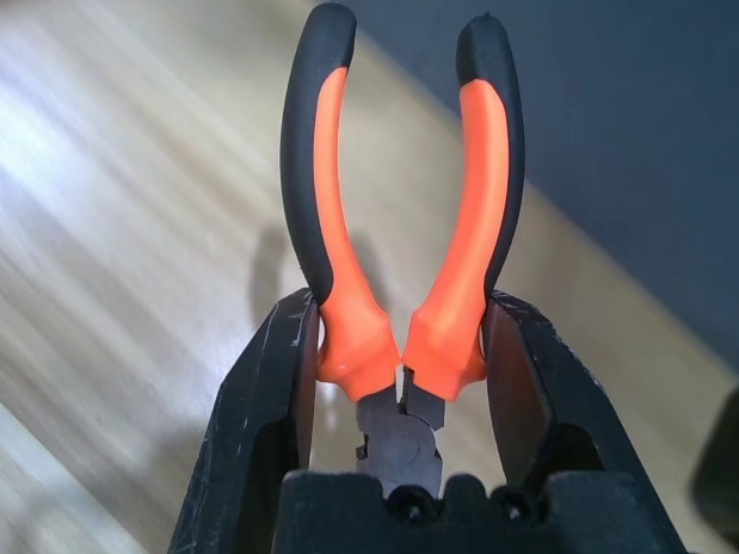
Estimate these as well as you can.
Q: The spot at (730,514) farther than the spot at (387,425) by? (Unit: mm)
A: 98
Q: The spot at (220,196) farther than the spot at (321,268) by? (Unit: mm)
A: 105
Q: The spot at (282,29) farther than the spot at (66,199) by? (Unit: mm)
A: 62
